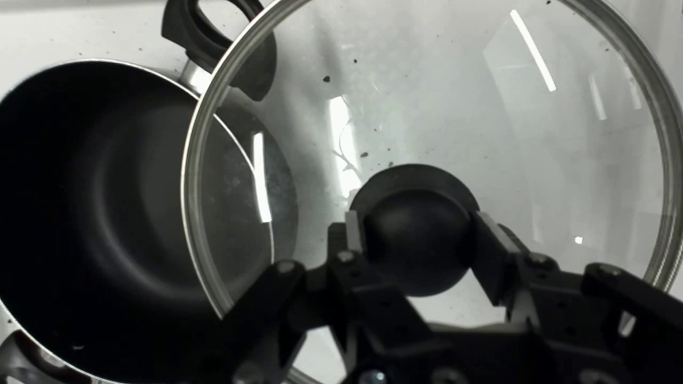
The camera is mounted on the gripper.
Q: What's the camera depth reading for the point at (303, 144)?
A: 35.7cm
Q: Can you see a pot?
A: yes
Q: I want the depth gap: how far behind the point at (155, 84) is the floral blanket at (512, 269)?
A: floral blanket not found
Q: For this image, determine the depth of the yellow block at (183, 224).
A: no yellow block visible
